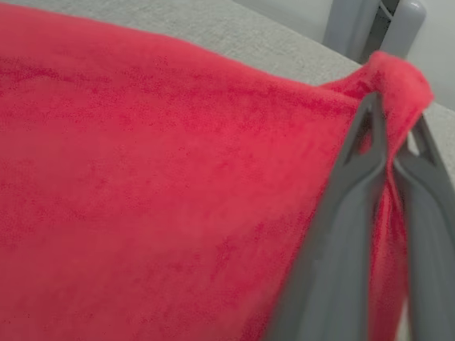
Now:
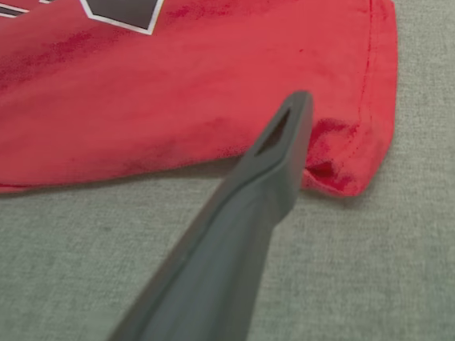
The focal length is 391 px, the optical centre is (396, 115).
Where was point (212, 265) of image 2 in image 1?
on the gripper
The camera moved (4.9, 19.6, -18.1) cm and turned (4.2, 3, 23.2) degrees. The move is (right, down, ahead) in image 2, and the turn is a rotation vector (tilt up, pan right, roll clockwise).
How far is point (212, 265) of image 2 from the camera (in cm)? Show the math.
Same point in image 1: it moves with the camera, so can't triangulate
Estimated depth ≈ 6.2 cm
